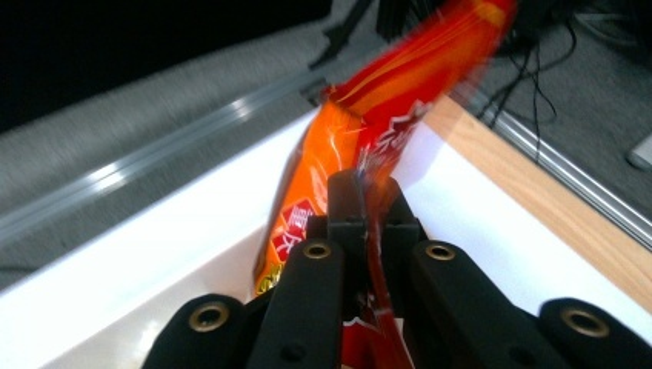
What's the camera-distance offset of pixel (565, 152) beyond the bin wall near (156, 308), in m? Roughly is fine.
0.90 m
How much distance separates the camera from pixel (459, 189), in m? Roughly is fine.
0.31 m
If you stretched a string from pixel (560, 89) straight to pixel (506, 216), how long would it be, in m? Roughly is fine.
1.23 m
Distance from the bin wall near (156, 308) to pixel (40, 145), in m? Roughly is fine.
1.28 m
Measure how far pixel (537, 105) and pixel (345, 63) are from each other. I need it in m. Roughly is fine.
0.71 m
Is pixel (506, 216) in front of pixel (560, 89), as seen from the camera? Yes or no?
yes
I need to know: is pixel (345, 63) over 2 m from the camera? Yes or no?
no
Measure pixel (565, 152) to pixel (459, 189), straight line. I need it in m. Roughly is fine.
1.02 m
